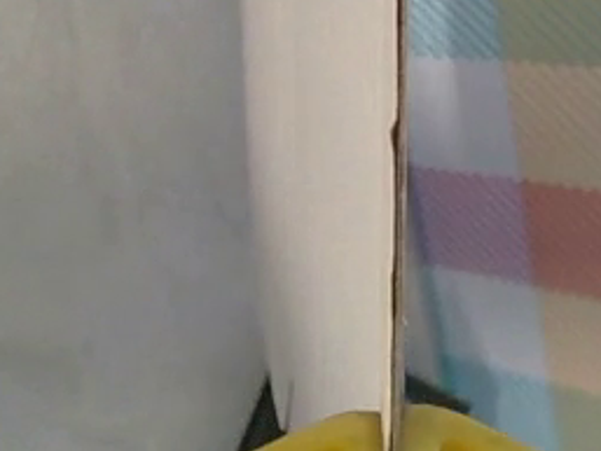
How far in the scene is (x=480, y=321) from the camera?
28.30 inches

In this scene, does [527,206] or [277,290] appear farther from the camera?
[527,206]

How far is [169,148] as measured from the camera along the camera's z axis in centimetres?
49.6

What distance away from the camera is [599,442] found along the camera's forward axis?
0.702m

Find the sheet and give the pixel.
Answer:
(337,22)

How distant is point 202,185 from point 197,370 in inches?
4.18

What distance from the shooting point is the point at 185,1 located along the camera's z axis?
485 mm

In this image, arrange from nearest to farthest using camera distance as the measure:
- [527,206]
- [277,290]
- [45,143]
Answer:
[45,143] < [277,290] < [527,206]

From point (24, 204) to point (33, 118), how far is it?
0.040m

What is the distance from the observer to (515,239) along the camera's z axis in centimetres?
65.2

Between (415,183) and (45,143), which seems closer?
(45,143)

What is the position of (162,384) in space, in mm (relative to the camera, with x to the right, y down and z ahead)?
(-74, 85, 523)

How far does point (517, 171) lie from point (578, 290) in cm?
9.7

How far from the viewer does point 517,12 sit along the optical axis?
0.554m

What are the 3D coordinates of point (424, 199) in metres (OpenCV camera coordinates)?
(0.094, -0.020, 0.689)

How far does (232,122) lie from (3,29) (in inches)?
5.85

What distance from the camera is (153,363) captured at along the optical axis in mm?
516

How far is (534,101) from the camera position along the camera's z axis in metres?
0.581
